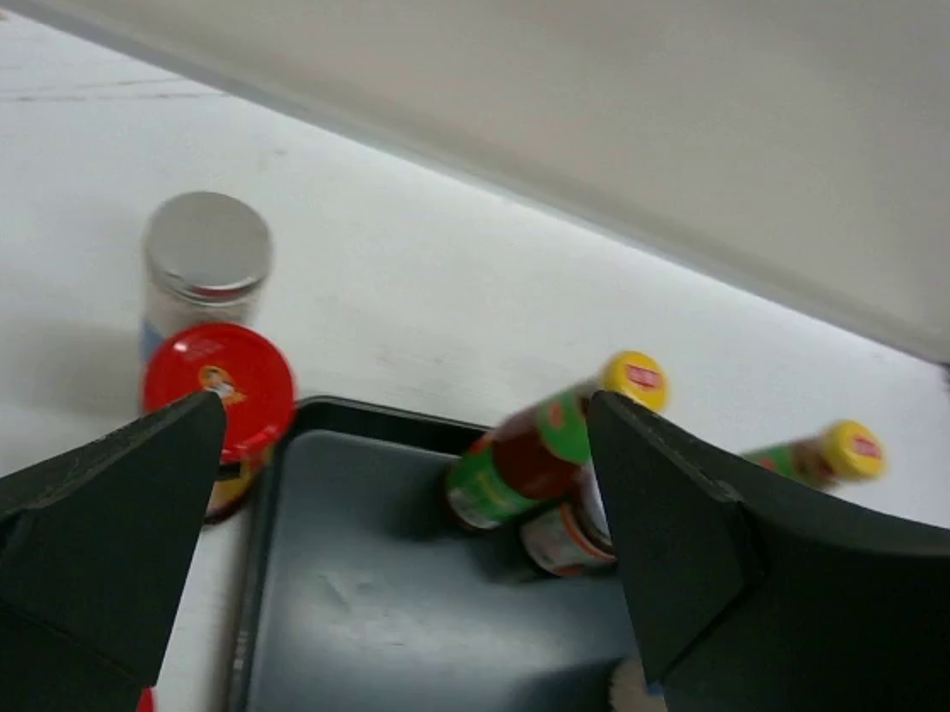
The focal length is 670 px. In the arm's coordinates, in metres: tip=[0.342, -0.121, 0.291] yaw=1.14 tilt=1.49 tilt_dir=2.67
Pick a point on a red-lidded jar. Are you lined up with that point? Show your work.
Red-lidded jar: at (223, 358)
Where the gripper would land if lowered straight down: (214, 629)
Offset right in the image: about -0.031 m
Offset up in the image: about 0.088 m
Image right, in the arm's axes = (cos(yaw), sin(yaw)) = (cos(1.14), sin(1.14)) = (0.418, 0.909)
Image up, in the arm's axes = (-sin(yaw), cos(yaw)) = (-0.909, 0.418)
Move = offset right * image right + offset up * image up = -0.031 * (0.418, 0.909) + 0.088 * (-0.909, 0.418) = (-0.093, 0.009) m
New position = tip + move = (0.342, -0.121) + (-0.093, 0.009) = (0.249, -0.112) m
Distance to move = sqrt((-0.093)^2 + 0.009^2) = 0.093 m
Lined up (within 0.02 m)? 0.093 >= 0.02, so no
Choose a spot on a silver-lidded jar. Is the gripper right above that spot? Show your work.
Silver-lidded jar: at (208, 242)
Where the gripper would land if lowered straight down: (214, 629)
Offset right in the image: about -0.048 m
Offset up in the image: about 0.139 m
Image right, in the arm's axes = (cos(yaw), sin(yaw)) = (cos(1.14), sin(1.14)) = (0.418, 0.909)
Image up, in the arm's axes = (-sin(yaw), cos(yaw)) = (-0.909, 0.418)
Move = offset right * image right + offset up * image up = -0.048 * (0.418, 0.909) + 0.139 * (-0.909, 0.418) = (-0.146, 0.014) m
New position = tip + move = (0.342, -0.121) + (-0.146, 0.014) = (0.196, -0.107) m
Distance to move = sqrt((-0.146)^2 + 0.014^2) = 0.147 m
Lined up (within 0.02 m)? 0.147 >= 0.02, so no
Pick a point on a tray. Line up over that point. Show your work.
Tray: at (390, 620)
Where the gripper would land if lowered straight down: (214, 629)
Offset right in the image: about 0.102 m
Offset up in the image: about 0.011 m
Image right, in the arm's axes = (cos(yaw), sin(yaw)) = (cos(1.14), sin(1.14)) = (0.418, 0.909)
Image up, in the arm's axes = (-sin(yaw), cos(yaw)) = (-0.909, 0.418)
Move = offset right * image right + offset up * image up = 0.102 * (0.418, 0.909) + 0.011 * (-0.909, 0.418) = (0.033, 0.097) m
New position = tip + move = (0.342, -0.121) + (0.033, 0.097) = (0.375, -0.024) m
Distance to move = sqrt(0.033^2 + 0.097^2) = 0.102 m
Lined up to begin with (within 0.02 m)? 0.102 >= 0.02, so no
